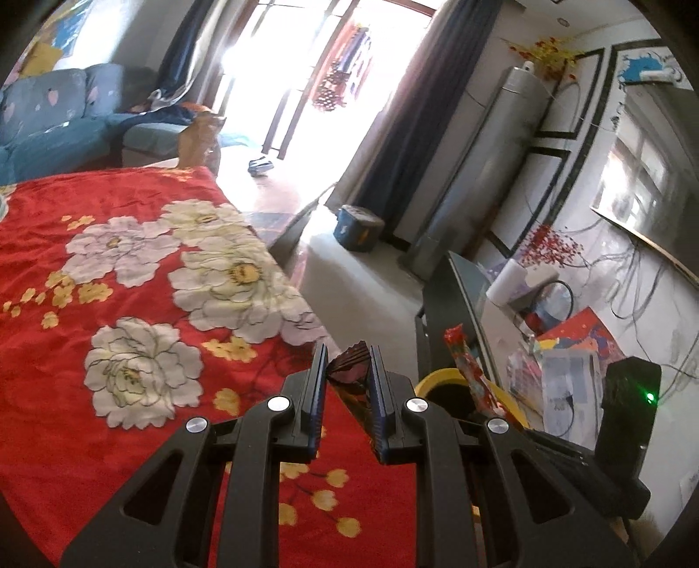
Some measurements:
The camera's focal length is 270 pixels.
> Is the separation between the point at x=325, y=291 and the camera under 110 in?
Yes.
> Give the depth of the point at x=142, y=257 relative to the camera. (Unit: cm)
24.5 cm.
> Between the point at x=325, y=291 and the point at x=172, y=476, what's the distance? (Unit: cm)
133.1 cm.
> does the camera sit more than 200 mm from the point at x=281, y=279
Yes.
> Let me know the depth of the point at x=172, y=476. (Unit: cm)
4.3 cm.
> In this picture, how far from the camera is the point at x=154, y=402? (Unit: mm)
147 mm.
